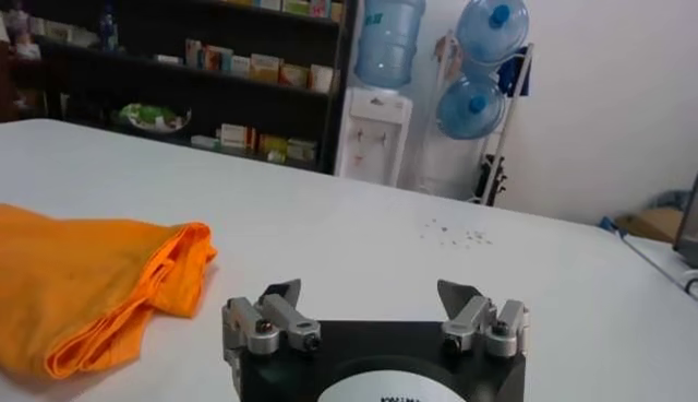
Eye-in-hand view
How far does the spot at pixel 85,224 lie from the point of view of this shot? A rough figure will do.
0.4 m.
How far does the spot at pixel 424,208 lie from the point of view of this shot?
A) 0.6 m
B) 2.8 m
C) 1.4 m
A)
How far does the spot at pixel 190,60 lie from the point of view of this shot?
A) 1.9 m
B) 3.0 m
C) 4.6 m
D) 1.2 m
A)
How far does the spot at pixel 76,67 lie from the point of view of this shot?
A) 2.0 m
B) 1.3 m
A)
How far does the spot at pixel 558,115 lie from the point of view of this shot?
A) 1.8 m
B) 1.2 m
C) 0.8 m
A)
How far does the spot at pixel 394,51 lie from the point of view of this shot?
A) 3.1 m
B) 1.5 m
B)
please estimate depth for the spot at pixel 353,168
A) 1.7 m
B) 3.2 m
A)
